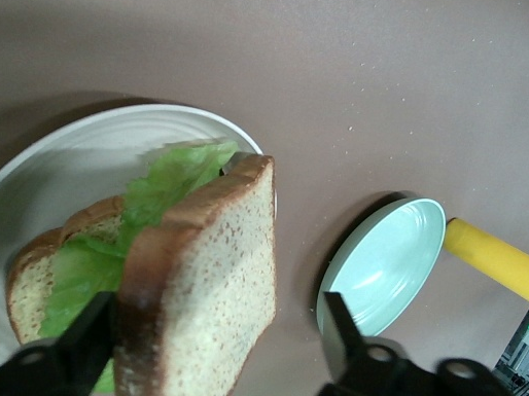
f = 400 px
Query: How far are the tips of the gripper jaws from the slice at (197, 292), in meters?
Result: 0.028 m
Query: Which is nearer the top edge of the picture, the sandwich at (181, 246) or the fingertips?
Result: the sandwich at (181, 246)
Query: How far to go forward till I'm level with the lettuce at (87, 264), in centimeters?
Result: 4.9 cm
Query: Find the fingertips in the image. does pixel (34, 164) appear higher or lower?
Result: higher
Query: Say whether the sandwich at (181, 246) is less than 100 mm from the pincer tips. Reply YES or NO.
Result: YES
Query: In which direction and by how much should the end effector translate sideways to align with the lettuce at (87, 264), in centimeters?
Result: 7.4 cm to the left
